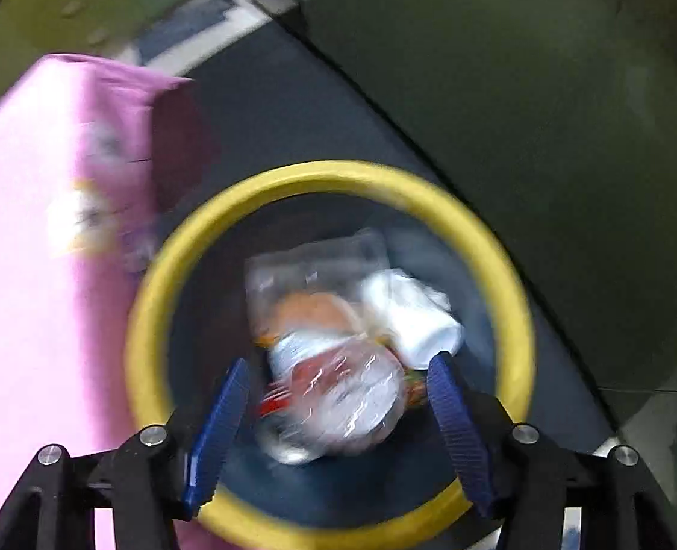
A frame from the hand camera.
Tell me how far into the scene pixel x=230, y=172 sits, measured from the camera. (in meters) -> 1.028m.
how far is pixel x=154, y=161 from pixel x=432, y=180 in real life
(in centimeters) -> 72.3cm.
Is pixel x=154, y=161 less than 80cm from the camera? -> Yes.
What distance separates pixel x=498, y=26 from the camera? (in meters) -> 0.343m.
